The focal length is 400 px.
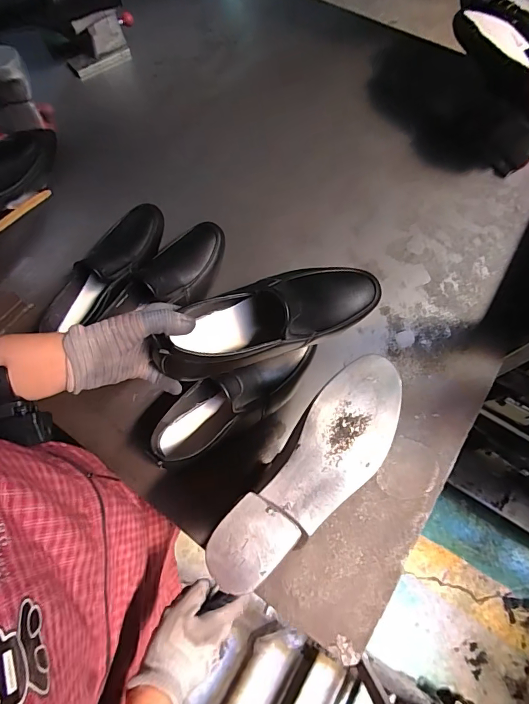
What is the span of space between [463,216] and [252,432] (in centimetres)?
57.6

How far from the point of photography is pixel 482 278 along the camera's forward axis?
71.6cm

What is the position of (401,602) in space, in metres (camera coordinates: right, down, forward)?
(0.385, 0.697, 1.192)

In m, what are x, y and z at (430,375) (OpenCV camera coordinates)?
(0.268, 0.034, 0.655)

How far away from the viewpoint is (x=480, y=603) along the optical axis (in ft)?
3.88

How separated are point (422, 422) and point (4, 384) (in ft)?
1.82

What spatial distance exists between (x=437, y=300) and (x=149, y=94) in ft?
2.64

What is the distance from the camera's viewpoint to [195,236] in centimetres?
66.6

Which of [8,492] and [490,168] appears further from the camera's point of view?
[490,168]

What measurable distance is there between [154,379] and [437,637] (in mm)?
1198

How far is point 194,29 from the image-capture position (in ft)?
3.09

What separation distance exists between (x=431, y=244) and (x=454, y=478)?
735 millimetres

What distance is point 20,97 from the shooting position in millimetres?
692

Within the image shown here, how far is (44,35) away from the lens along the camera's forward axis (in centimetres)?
79.6

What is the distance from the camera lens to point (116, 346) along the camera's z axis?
0.38 meters

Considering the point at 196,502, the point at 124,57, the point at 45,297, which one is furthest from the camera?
the point at 124,57

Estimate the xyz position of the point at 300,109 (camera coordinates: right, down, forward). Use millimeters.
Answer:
(88, -599, 934)

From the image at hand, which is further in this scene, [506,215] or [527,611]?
[527,611]

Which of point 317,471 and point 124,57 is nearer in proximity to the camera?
point 317,471

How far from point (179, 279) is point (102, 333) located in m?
0.28

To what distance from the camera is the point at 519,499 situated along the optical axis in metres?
1.15

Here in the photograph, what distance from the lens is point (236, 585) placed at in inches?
15.94

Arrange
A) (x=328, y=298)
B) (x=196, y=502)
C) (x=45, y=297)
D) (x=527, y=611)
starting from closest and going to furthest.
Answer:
(x=328, y=298)
(x=196, y=502)
(x=45, y=297)
(x=527, y=611)
